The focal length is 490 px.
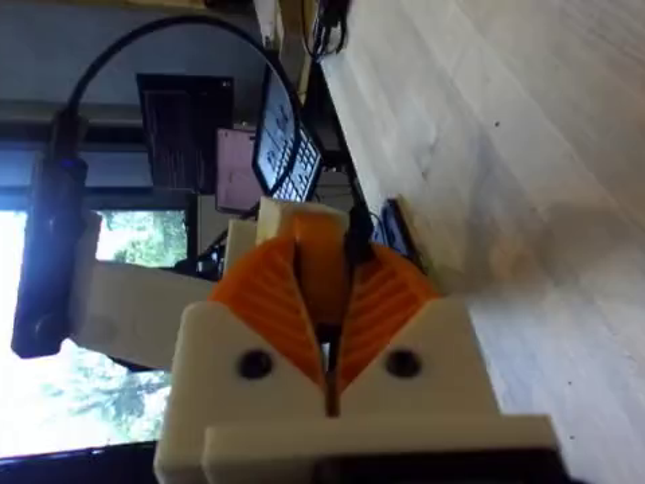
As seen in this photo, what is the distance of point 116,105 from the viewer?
2.853 metres

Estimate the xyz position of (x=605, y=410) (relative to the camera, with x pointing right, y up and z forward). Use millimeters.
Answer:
(148, -88, 258)

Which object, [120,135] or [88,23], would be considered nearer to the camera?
[88,23]

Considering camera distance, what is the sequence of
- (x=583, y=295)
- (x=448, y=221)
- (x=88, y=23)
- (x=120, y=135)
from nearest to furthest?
(x=583, y=295), (x=448, y=221), (x=88, y=23), (x=120, y=135)

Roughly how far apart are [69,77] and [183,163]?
1.069m

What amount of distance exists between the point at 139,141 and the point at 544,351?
304.4 centimetres

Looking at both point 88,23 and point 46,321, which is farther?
point 88,23

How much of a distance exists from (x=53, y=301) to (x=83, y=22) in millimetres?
2489

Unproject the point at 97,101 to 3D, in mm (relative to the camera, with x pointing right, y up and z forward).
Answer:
(-1285, 803, 2788)

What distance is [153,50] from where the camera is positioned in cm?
262.1

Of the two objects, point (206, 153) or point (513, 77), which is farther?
point (206, 153)

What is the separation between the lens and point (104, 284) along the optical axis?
0.306m

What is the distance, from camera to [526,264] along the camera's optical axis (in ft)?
1.058

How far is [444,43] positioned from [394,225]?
0.183 meters

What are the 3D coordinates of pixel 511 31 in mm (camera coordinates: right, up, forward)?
(132, 147, 342)

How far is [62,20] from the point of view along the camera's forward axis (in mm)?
2296

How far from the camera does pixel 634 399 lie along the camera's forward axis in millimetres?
241

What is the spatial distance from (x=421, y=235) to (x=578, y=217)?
0.207 m

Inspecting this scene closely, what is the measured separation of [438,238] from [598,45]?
0.693 ft

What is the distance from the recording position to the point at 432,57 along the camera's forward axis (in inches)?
18.20

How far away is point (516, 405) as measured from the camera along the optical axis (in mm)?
329

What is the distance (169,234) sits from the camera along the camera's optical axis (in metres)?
3.039

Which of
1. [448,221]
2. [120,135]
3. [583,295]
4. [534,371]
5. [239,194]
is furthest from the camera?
[120,135]
